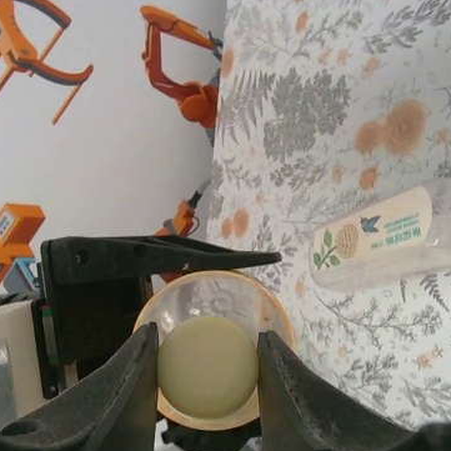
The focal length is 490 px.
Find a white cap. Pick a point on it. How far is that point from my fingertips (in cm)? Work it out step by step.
Where the fingertips would meet: pixel (210, 338), depth ≈ 14.9 cm
White cap: pixel (208, 371), depth ≈ 13.7 cm
Ahead = object depth - fingertip depth = 13.7 - 14.9 = -1.2 cm
Right of the fingertips ≈ -0.1 cm
Down from the fingertips ≈ 0.8 cm
Distance = sqrt(ahead^2 + right^2 + down^2) = sqrt((-1.2)^2 + (-0.1)^2 + 0.8^2) = 1.4 cm
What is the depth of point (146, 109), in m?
0.756
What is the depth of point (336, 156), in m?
0.500
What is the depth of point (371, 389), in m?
0.454
